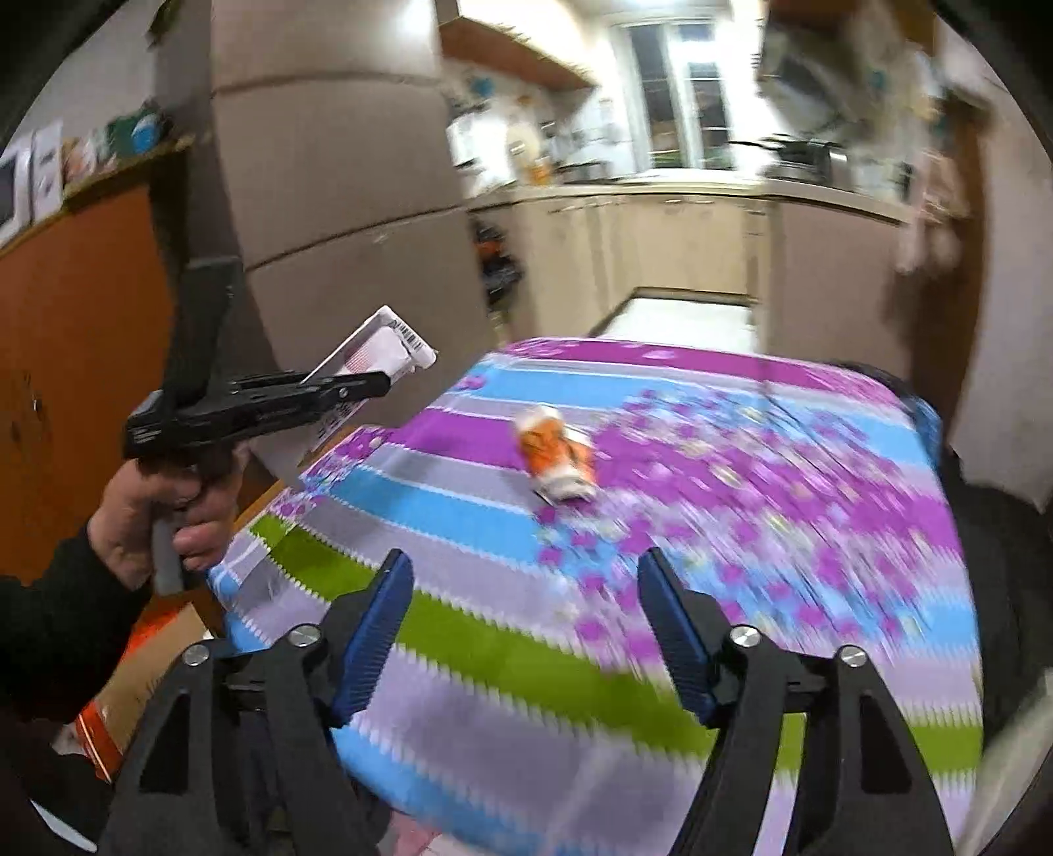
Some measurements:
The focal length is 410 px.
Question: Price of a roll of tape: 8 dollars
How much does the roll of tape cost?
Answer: The roll of tape costs 8 dollars.

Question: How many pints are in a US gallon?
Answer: 8 pints

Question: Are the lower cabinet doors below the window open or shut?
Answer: Shut

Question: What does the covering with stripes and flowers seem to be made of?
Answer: Fabric or soft plastic

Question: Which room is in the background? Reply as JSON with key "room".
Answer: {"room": "kitchen"}

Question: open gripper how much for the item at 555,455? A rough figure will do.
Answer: approx. 2 in

